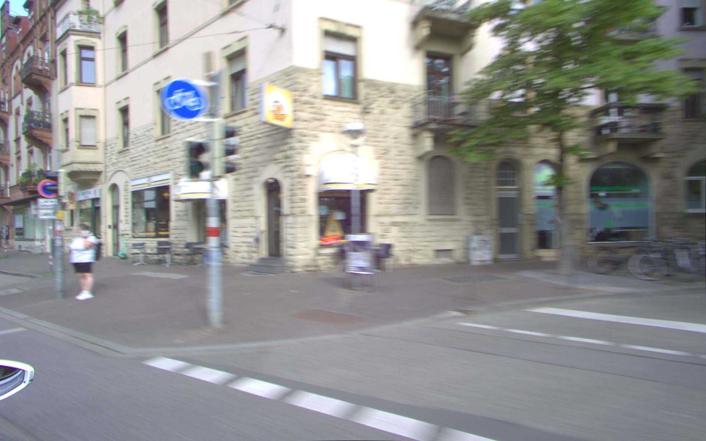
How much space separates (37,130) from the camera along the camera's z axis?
2320 centimetres

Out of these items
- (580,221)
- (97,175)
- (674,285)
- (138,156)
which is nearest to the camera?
(674,285)

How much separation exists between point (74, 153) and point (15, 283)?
10804mm

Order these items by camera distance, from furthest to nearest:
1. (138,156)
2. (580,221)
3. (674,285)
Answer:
(138,156), (580,221), (674,285)

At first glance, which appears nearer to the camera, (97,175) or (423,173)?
(423,173)

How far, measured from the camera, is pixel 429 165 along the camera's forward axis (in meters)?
12.6

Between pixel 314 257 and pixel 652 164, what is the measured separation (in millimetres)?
13783

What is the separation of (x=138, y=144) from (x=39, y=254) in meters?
10.6

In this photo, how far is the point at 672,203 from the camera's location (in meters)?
14.2

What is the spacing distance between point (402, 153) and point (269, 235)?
508 cm

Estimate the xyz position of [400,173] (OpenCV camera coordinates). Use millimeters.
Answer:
(1547, -1708, 11982)

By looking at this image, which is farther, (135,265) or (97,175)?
(97,175)

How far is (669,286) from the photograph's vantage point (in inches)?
325

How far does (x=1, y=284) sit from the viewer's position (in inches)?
434

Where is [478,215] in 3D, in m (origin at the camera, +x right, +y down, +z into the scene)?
(4.45, -0.39, 12.88)

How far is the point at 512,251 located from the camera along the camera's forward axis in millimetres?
13546

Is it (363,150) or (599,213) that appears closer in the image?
(363,150)

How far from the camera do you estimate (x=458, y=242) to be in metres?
12.6

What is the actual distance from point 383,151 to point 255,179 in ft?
14.0

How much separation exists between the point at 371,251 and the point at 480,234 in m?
6.40

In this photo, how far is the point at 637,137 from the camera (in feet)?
43.3

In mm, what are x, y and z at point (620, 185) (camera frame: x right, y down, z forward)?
(12104, -1837, 16363)

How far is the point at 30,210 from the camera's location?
91.0 ft
